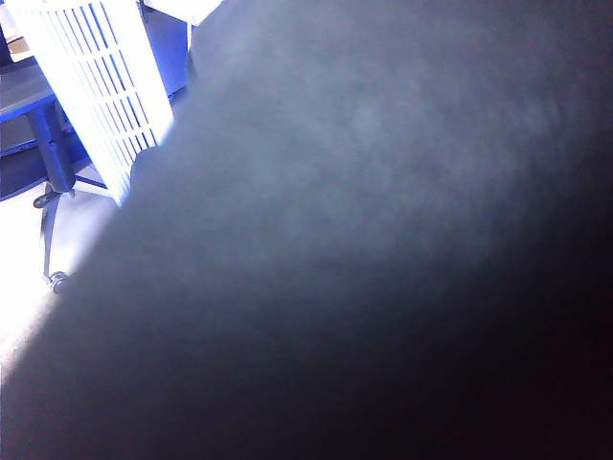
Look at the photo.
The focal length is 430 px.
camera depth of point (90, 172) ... 128.2 cm
